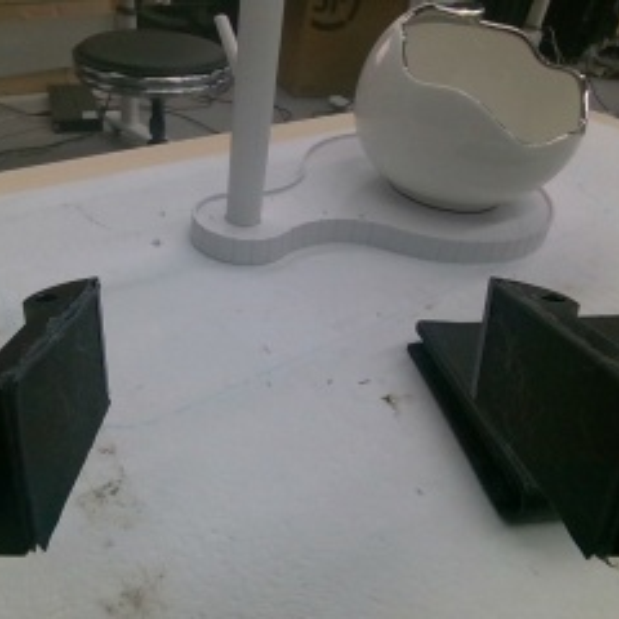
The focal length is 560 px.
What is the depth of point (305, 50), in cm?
246.0
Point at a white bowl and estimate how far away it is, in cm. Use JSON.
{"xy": [473, 109], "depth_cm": 28.5}
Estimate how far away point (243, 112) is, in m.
0.28
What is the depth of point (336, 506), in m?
0.19
